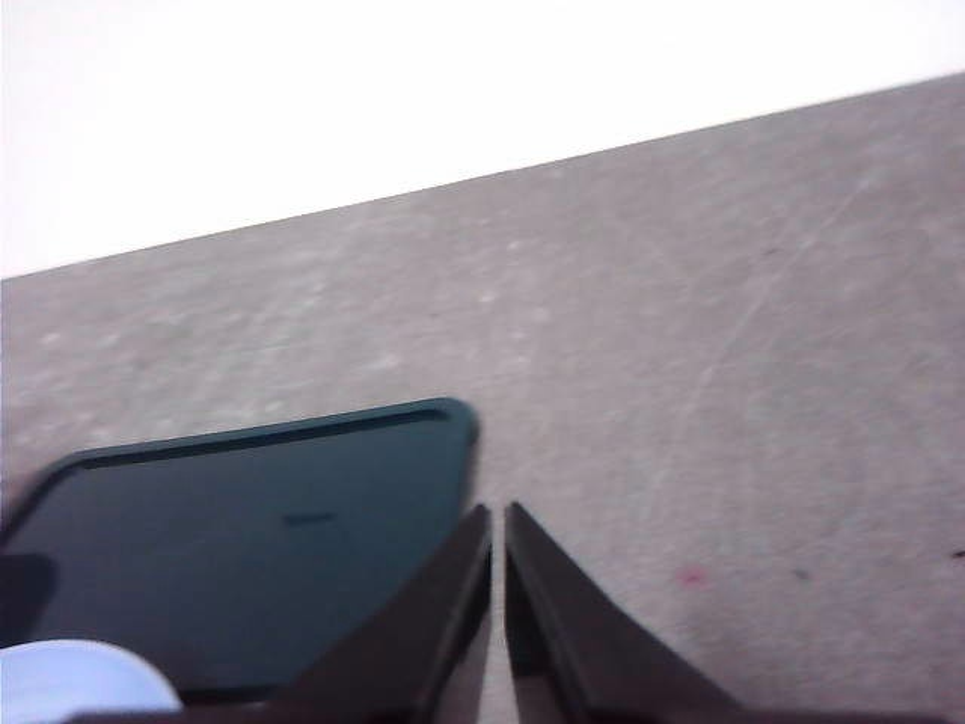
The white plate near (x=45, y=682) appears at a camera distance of 9.9 inches.
